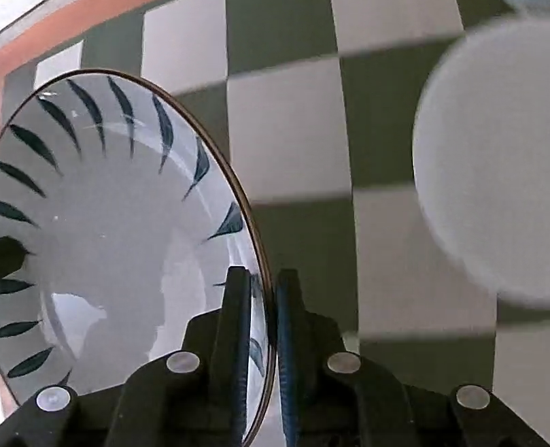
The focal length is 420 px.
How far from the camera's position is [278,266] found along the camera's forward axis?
243 mm

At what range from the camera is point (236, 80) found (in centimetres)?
25.4

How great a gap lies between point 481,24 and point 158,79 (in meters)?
0.22

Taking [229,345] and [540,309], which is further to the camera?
[540,309]

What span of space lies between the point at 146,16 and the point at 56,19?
13.3 cm

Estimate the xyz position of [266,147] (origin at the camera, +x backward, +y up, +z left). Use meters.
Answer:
(-0.246, 0.045, 0.005)

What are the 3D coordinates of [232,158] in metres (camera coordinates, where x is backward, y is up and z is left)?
(-0.255, 0.039, 0.026)

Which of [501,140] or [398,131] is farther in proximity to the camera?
[398,131]

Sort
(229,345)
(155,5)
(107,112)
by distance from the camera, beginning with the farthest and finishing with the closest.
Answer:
1. (155,5)
2. (107,112)
3. (229,345)

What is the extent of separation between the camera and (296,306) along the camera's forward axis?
104 millimetres

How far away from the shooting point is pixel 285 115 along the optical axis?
0.788 feet

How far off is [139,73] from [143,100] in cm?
17.6

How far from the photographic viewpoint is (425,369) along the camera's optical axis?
0.21 m

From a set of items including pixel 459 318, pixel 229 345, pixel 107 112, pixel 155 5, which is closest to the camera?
pixel 229 345

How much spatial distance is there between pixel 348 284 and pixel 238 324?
0.14 m

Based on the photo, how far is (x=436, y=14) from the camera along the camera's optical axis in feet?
0.66

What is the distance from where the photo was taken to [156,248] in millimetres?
156

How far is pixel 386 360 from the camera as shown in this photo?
218mm

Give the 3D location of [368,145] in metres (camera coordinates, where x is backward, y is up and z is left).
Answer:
(-0.221, 0.041, -0.050)

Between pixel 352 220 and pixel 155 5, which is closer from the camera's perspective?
pixel 352 220

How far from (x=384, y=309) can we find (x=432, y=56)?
139 mm

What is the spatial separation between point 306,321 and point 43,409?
0.06 metres

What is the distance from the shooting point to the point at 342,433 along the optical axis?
0.07 m
